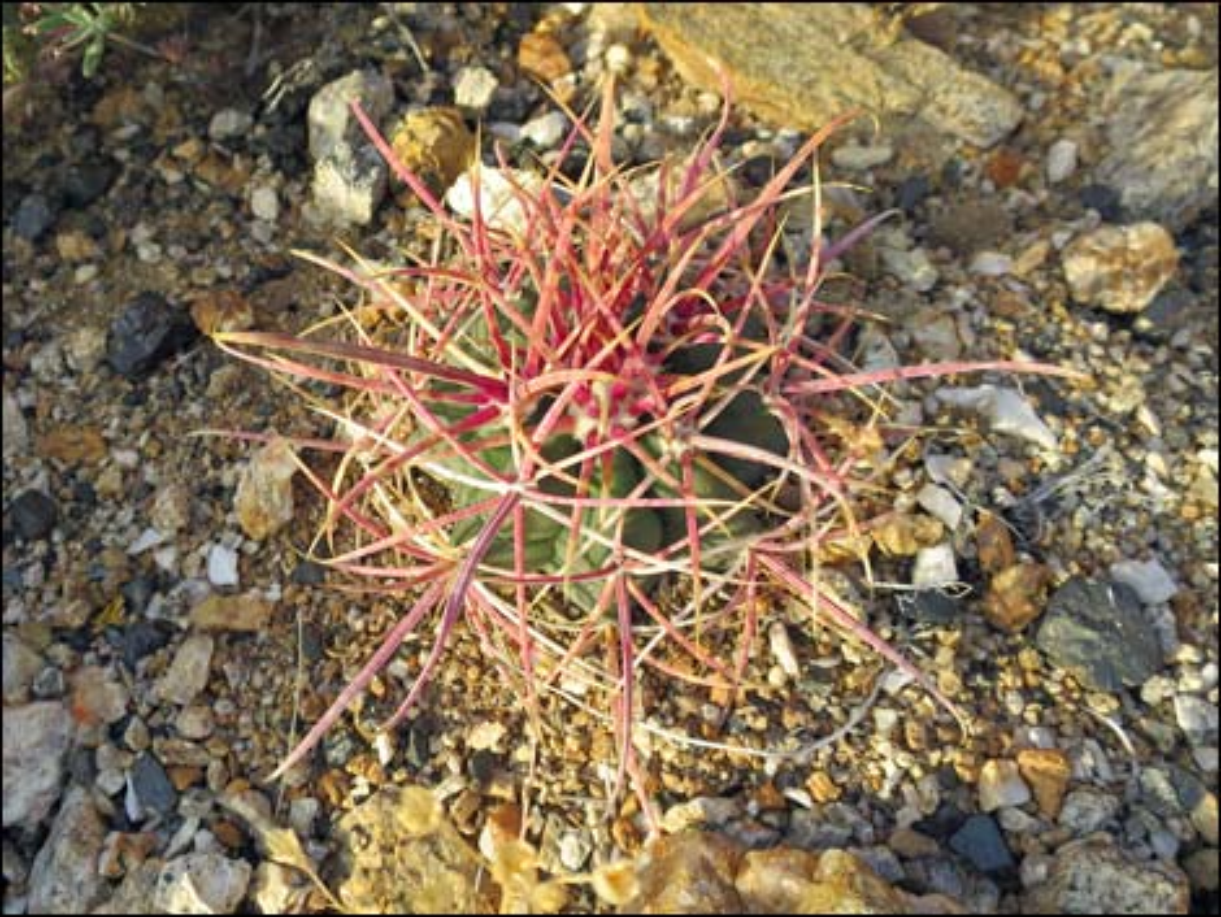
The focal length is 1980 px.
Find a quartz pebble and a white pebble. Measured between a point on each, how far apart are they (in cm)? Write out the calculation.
Quartz pebble: at (1120, 266), depth ≈ 47.0 cm
White pebble: at (1001, 411), depth ≈ 44.9 cm
Difference in the image plane ≈ 4.8 cm
Depth difference = 47.0 - 44.9 = 2.1 cm
Straight-line distance = √(difference in the image plane² + depth difference²) = √(4.8² + 2.1²) = 5.2 cm
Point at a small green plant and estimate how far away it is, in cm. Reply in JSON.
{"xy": [596, 427], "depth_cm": 36.6}
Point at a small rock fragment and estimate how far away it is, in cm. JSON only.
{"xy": [1100, 635], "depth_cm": 42.0}
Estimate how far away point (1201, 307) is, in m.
0.479
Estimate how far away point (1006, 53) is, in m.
0.523
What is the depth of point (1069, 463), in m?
0.446
